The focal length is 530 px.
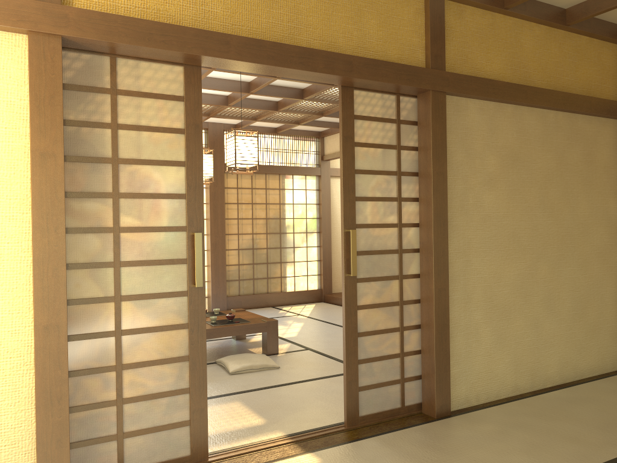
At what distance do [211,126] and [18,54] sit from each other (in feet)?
19.7

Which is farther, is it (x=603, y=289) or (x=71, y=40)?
(x=603, y=289)

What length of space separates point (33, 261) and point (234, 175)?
20.8 feet

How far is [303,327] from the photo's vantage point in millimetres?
7033

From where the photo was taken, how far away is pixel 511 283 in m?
4.08

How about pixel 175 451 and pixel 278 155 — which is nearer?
pixel 175 451

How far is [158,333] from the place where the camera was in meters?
2.90

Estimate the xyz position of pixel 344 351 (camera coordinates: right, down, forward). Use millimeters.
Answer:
(234, 786, 3495)

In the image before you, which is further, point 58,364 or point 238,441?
point 238,441

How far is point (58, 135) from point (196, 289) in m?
1.07

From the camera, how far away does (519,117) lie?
413 cm

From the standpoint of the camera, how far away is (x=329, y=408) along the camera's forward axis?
151 inches

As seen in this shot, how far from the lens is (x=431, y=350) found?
144 inches

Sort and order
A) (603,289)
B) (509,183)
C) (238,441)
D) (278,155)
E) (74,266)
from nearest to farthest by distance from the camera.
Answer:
(74,266), (238,441), (509,183), (603,289), (278,155)

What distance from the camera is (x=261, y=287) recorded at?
891 centimetres

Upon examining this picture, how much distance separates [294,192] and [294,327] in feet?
9.64

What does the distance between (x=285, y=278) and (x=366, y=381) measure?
5.61 metres

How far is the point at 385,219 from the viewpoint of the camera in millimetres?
3660

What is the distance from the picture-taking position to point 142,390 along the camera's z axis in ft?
9.38

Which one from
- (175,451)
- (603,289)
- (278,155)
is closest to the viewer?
(175,451)

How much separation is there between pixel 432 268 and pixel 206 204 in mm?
5472

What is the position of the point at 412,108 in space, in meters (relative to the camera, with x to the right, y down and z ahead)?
(0.73, -0.87, 3.78)

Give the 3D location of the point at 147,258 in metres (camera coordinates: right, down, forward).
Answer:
(-0.86, 0.14, 2.88)
